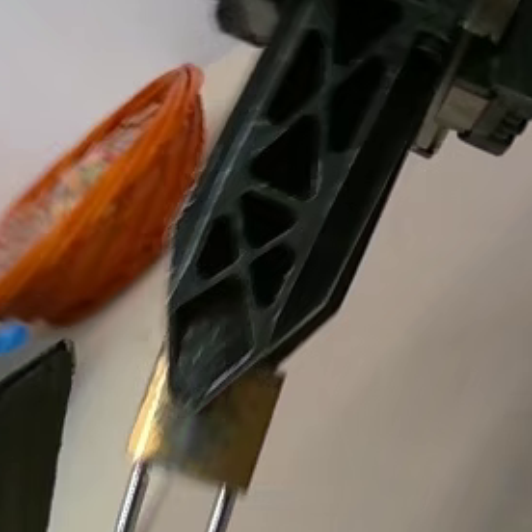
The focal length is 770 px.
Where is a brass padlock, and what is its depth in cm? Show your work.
Location: (211, 446)
Edge pixels: (132, 457), (239, 493)
Size in pixels = sqrt((239 - 132)^2 + (493 - 457)^2) = 113 px
Actual size ≈ 2.0 cm
Distance = focal length * actual size / size in pixels = 770 * 2.0 / 113 = 13.6 cm
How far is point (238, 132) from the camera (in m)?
0.12
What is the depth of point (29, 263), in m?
0.50
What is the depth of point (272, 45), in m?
0.12
